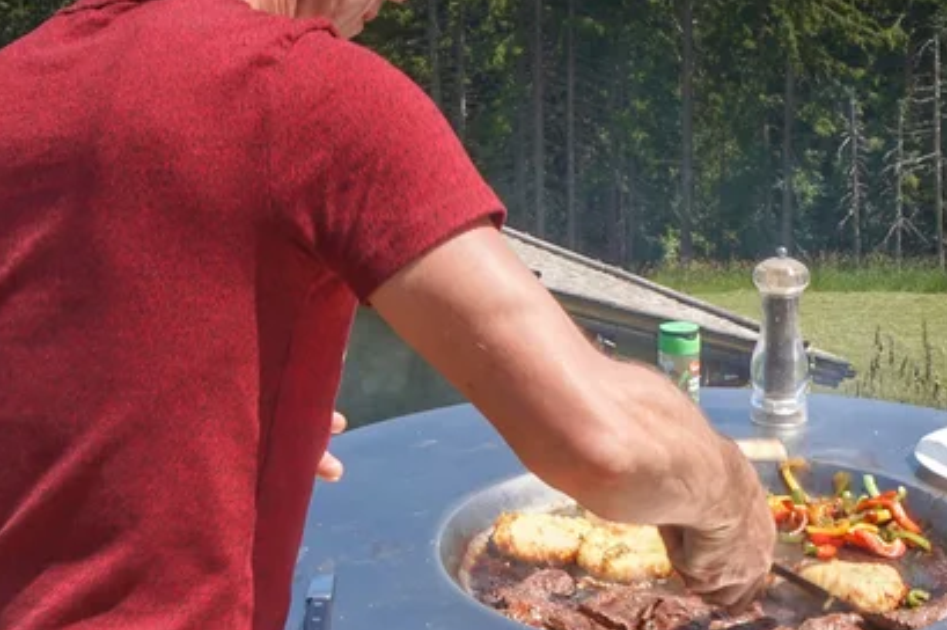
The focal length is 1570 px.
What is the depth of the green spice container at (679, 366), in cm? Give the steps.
Edges: (690, 321), (689, 398)
Physical span ≈ 17.6 cm
Span in the image = √((690 − 689)² + (398 − 321)²) = 77 px
Depth = focal length × physical span / span in the image = 1570 × 17.6 / 77 = 358.9 cm
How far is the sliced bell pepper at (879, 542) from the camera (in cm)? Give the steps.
Edges: (849, 532), (905, 553)
Physical span ≈ 12.9 cm
Span in the image = √((905 − 849)² + (553 − 532)²) = 60 px
Depth = focal length × physical span / span in the image = 1570 × 12.9 / 60 = 337.6 cm
